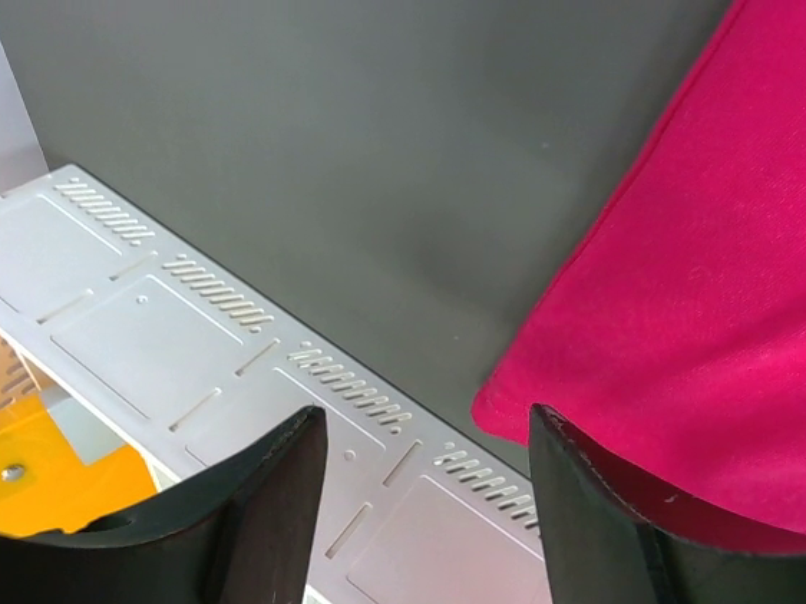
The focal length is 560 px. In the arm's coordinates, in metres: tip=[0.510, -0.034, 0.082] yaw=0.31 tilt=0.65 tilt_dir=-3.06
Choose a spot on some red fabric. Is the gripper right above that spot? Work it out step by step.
Red fabric: at (699, 336)
Spot straight below the gripper: (522, 317)
Offset right in the picture ≈ 0.050 m
Offset up in the picture ≈ 0.016 m (measured parallel to the ground, though from here the point appears below the landing spot)
Picture right, in the arm's axes = (cos(yaw), sin(yaw)) = (cos(0.31), sin(0.31)) = (0.952, 0.305)
Picture up, in the arm's axes = (-sin(yaw), cos(yaw)) = (-0.305, 0.952)
Move = offset right × picture right + offset up × picture up = 0.050 × (0.952, 0.305) + 0.016 × (-0.305, 0.952) = (0.043, 0.030) m
New position = tip + move = (0.510, -0.034) + (0.043, 0.030) = (0.553, -0.004) m
Distance to move = √(0.043² + 0.030²) = 0.052 m
Lined up (within 0.02 m)? 0.052 ≥ 0.02, so no
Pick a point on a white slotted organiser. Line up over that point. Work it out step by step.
White slotted organiser: at (158, 337)
Spot straight below the gripper: (522, 317)
Offset right in the picture ≈ -0.146 m
Offset up in the picture ≈ -0.047 m
Picture right, in the arm's axes = (cos(yaw), sin(yaw)) = (cos(0.31), sin(0.31)) = (0.952, 0.305)
Picture up, in the arm's axes = (-sin(yaw), cos(yaw)) = (-0.305, 0.952)
Move = offset right × picture right + offset up × picture up = -0.146 × (0.952, 0.305) + (-0.047) × (-0.305, 0.952) = (-0.125, -0.089) m
New position = tip + move = (0.510, -0.034) + (-0.125, -0.089) = (0.385, -0.123) m
Distance to move = √((-0.125)² + (-0.089)²) = 0.153 m
Lined up before the move (within 0.02 m)? 0.153 ≥ 0.02, so no
